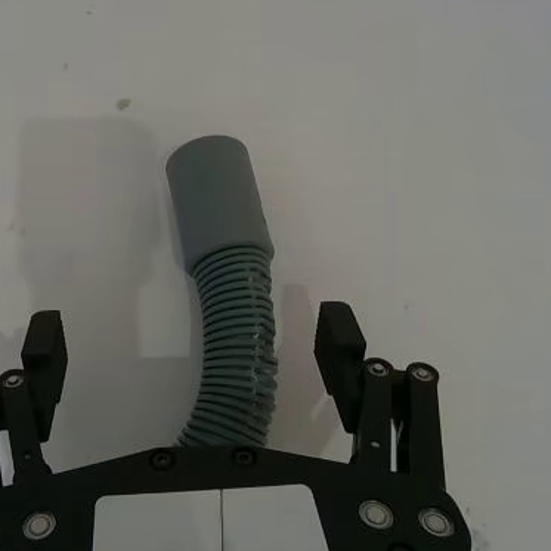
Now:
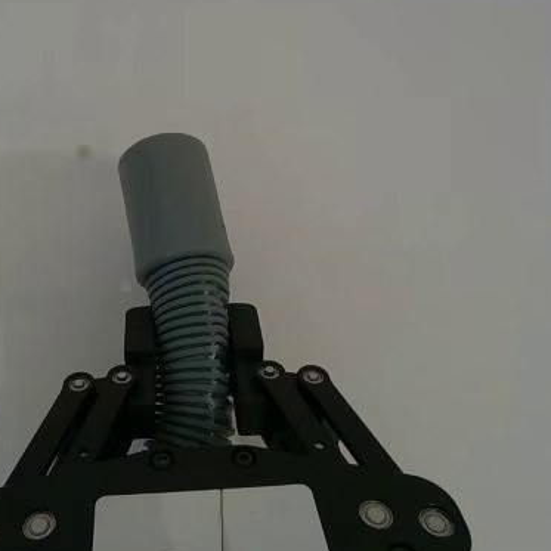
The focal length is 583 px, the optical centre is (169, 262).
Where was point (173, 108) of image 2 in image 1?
[210, 108]
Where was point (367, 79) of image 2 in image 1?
[393, 82]
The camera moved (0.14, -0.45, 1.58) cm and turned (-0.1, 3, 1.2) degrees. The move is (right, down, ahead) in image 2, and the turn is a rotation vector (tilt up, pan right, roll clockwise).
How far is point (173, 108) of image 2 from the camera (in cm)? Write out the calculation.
Match in image 1: (210, 108)
Lens distortion: small
Corrected for the turn = (210, 108) rotated by (0.1, -3, -1.2) degrees = (176, 107)
Shift in x = 176 - 173 = 3 px, too small to triangulate
Estimated depth ≈ 19.2 cm
